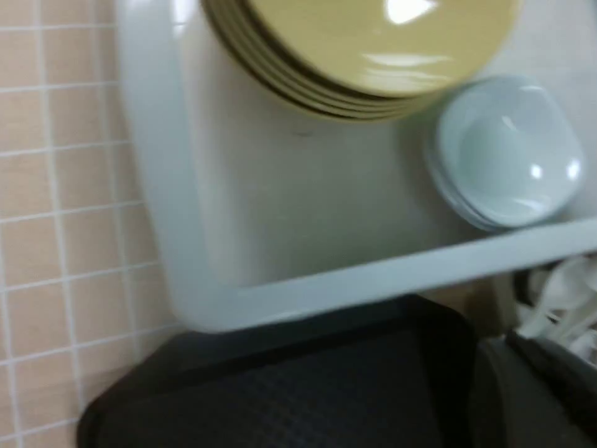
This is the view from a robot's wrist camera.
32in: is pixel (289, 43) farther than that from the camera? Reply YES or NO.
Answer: NO
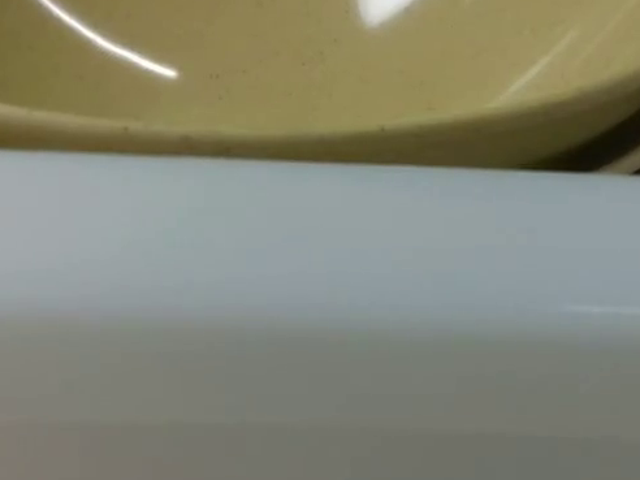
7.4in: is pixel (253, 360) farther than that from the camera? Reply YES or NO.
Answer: NO
